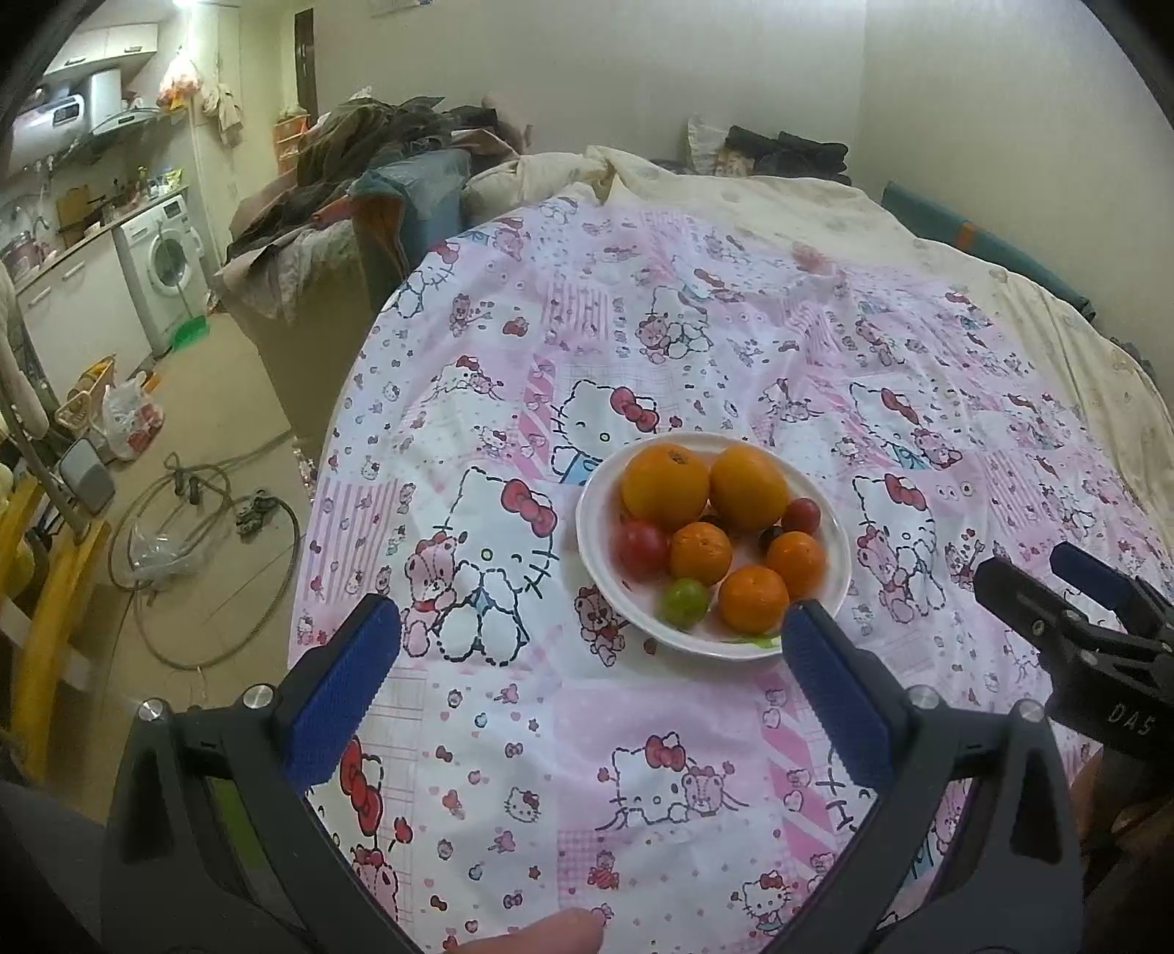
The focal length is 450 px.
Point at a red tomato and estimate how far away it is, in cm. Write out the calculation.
Pixel: (642, 544)
Edge pixels: (641, 520), (641, 580)
Span in pixels = 580 − 520 = 60 px
True span ≈ 3.9 cm
Distance = focal length × true span ÷ span in pixels = 450 × 3.9 ÷ 60 = 29.2 cm
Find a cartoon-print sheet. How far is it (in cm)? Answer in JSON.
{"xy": [540, 759], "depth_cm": 19.4}
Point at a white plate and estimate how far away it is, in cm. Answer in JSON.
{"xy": [596, 514], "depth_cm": 30.7}
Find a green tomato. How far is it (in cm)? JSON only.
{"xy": [687, 601], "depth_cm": 25.3}
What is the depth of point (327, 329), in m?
0.66
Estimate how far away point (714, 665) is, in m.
0.25
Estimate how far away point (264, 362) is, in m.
0.72
